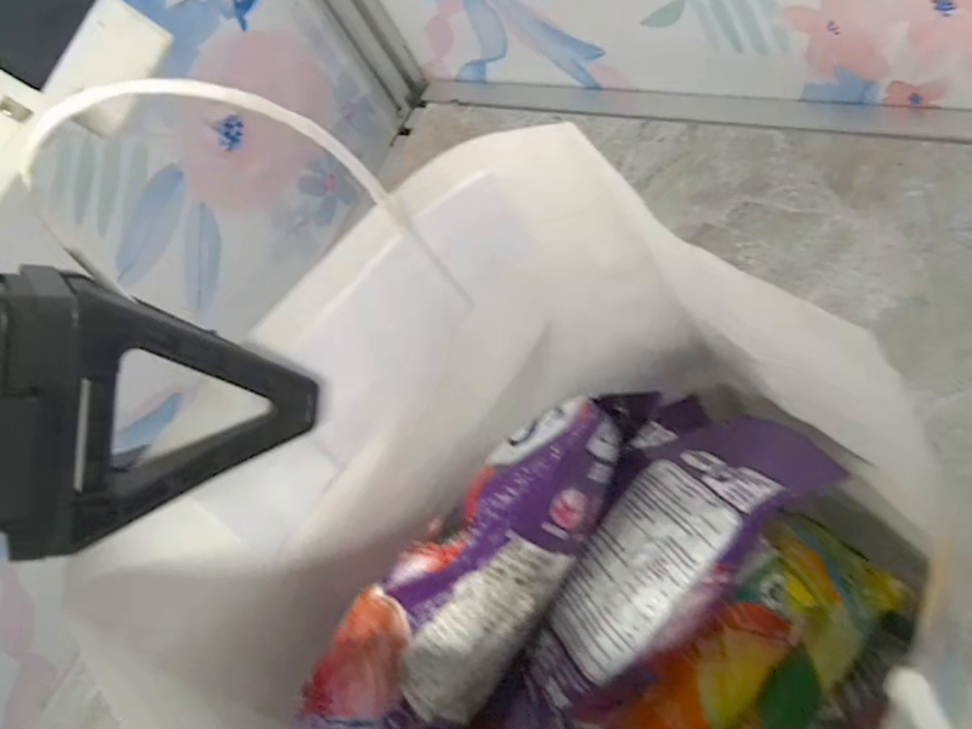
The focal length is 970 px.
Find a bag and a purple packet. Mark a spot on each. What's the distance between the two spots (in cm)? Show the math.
Bag: pixel (505, 292), depth ≈ 32.7 cm
Purple packet: pixel (427, 640), depth ≈ 27.8 cm
Gap across the image ≈ 9.5 cm
Depth gap = 32.7 − 27.8 = 4.9 cm
Distance = √(gap across the image² + depth gap²) = √(9.5² + 4.9²) = 10.7 cm
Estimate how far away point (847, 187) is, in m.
0.573
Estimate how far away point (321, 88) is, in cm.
78.5
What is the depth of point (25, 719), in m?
0.644
